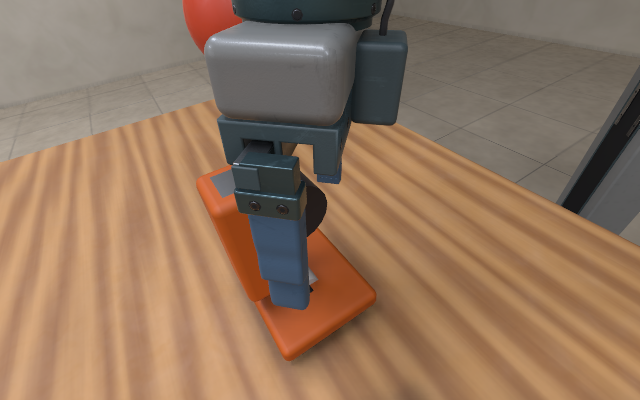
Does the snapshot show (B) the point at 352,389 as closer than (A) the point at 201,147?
Yes

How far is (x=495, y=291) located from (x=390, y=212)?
0.617ft

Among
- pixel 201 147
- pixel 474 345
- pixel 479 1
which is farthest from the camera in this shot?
pixel 479 1

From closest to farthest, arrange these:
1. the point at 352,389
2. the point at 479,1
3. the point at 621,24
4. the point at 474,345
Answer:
the point at 352,389, the point at 474,345, the point at 621,24, the point at 479,1

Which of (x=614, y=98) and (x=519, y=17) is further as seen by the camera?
(x=519, y=17)

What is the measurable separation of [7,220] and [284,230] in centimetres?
73.2

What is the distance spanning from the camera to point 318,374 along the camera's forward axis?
328 millimetres

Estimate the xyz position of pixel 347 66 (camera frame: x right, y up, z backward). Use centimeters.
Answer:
(0.9, 4.6, -10.2)

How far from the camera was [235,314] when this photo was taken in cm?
38.8

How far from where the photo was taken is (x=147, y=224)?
1.733ft

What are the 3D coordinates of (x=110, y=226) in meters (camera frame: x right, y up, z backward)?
(-0.374, -0.047, -0.532)

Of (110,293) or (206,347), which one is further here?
(110,293)

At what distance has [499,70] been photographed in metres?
2.99

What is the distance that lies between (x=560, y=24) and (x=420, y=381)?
456.9 centimetres

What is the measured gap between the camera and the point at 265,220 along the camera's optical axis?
0.389 ft

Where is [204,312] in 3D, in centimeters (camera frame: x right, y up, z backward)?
(-15.3, -14.9, -39.4)

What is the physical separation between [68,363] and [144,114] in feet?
9.90

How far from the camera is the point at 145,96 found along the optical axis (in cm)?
319.6

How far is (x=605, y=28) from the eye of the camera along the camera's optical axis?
3.08m

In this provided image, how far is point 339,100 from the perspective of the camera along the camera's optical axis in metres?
0.10

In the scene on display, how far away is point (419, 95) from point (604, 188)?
2.10 metres

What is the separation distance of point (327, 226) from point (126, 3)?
166.37 inches

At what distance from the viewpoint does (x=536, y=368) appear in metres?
0.32
